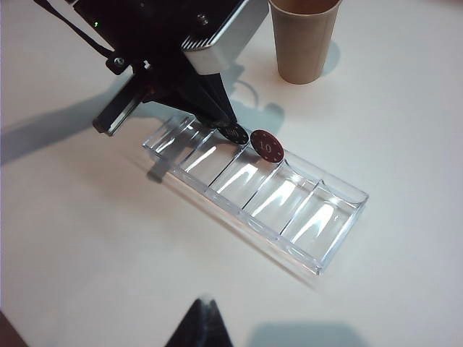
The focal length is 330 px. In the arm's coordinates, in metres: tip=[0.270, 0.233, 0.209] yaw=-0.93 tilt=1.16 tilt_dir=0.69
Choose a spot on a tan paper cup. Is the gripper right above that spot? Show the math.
Tan paper cup: pixel (302, 22)
Where the gripper would land: below the image
Gap right in the image ≈ 0.056 m
Gap up in the image ≈ 0.266 m
Image right, in the arm's axes = (cos(yaw), sin(yaw)) = (cos(-0.93), sin(-0.93)) = (0.598, -0.802)
Image up, in the arm's axes = (-sin(yaw), cos(yaw)) = (0.802, 0.598)
Move = gap right · image right + gap up · image up = 0.056 · (0.598, -0.802) + 0.266 · (0.802, 0.598) = (0.247, 0.114) m
New position = tip + move = (0.270, 0.233) + (0.247, 0.114) = (0.517, 0.347) m
Length of the move = √(0.247² + 0.114²) = 0.272 m
Lined up (within 0.02 m)? 0.272 ≥ 0.02, so no
